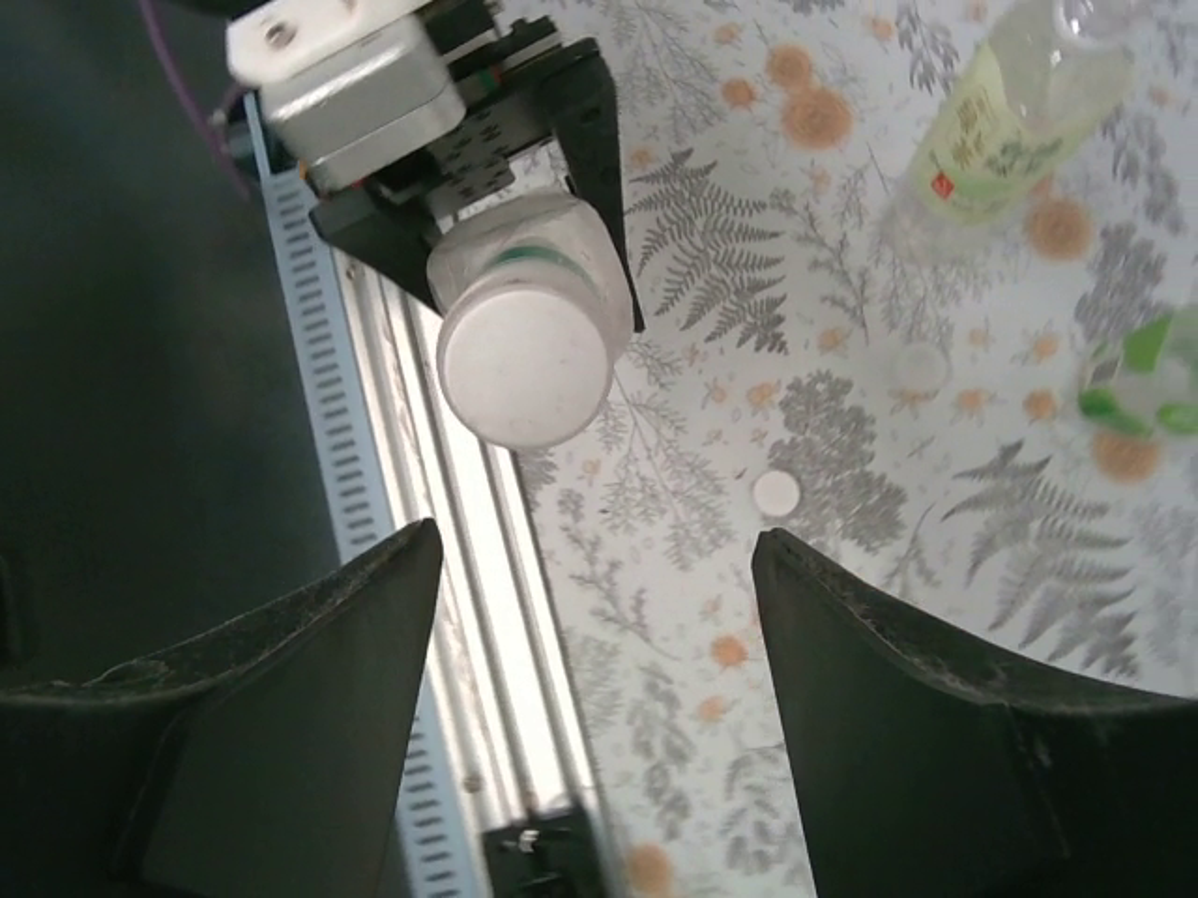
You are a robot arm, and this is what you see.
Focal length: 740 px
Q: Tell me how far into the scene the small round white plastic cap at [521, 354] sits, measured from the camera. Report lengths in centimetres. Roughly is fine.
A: approximately 16 cm
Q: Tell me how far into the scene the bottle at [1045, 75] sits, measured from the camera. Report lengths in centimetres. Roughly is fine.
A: approximately 30 cm
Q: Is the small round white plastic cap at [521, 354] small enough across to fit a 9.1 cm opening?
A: yes
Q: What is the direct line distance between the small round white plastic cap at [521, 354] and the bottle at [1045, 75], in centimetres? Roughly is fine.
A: approximately 28 cm
